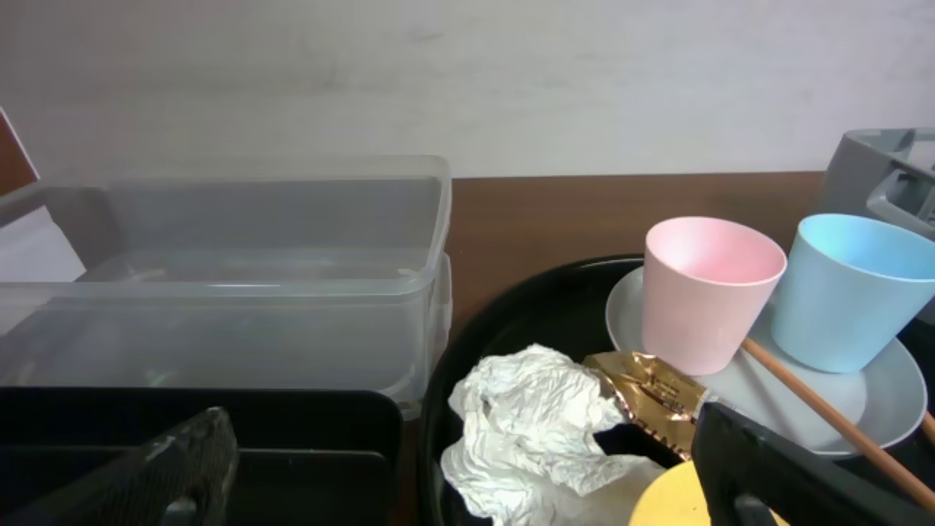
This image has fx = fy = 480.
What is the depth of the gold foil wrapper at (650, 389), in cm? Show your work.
True size ≈ 3.9 cm
Endpoints: (630, 419), (668, 364)
Size in the image = √((668 - 630)² + (419 - 364)²) = 67 px
Distance = focal length × true size / size in the image = 480 × 3.9 / 67 = 27.9 cm
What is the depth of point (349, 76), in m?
0.55
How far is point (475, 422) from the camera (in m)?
0.26
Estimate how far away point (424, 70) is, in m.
0.55
